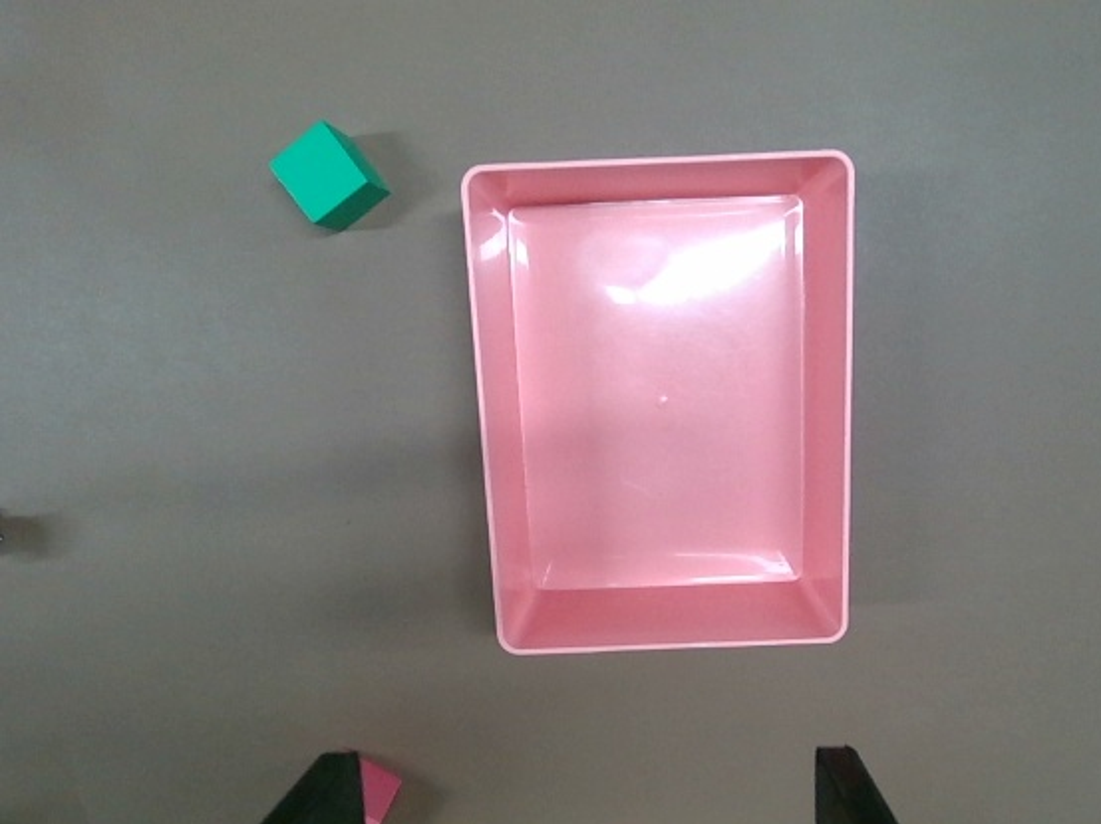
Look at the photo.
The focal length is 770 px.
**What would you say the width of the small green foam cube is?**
About 5.5 centimetres, judging by the image.

